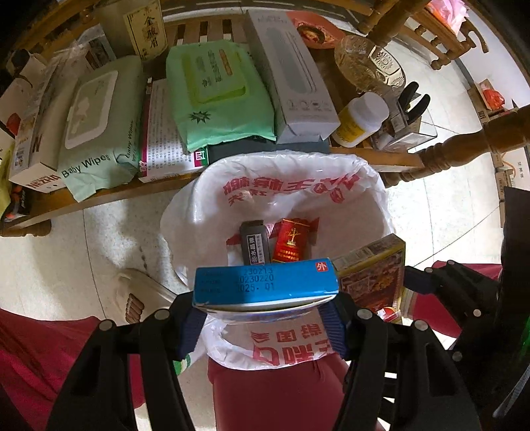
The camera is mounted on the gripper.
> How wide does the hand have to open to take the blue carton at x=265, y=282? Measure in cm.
2.0 cm
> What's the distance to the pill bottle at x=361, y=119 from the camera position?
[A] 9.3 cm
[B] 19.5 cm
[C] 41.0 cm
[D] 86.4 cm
[B]
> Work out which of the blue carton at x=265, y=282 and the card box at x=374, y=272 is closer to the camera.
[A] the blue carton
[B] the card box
[A]
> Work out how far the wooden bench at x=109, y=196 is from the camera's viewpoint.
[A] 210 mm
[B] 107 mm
[A]
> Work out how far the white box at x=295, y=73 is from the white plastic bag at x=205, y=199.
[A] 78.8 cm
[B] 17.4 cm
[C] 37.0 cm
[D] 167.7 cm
[B]
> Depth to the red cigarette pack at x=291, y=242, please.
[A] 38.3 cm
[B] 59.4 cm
[A]
